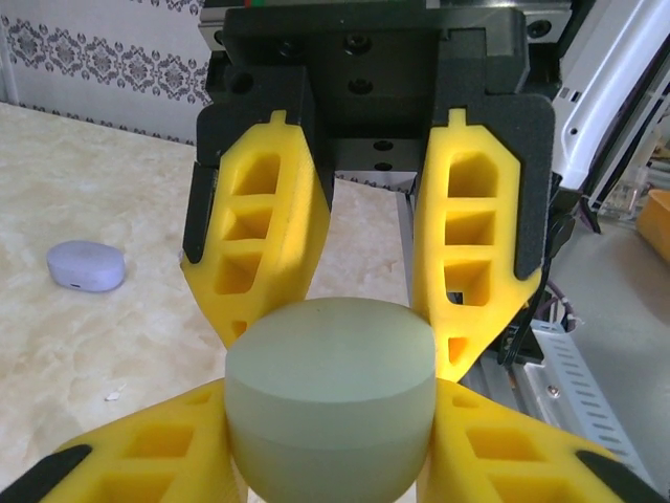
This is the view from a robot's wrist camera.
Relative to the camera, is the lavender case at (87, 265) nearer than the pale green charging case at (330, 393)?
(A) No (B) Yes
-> A
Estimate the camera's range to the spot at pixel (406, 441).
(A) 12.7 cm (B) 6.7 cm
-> B
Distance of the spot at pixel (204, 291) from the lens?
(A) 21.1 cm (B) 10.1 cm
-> B
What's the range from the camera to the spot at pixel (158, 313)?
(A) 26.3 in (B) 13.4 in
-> B
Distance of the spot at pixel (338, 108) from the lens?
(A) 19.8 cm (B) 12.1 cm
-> B
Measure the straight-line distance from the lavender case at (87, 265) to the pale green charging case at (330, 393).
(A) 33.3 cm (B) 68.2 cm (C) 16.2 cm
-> A
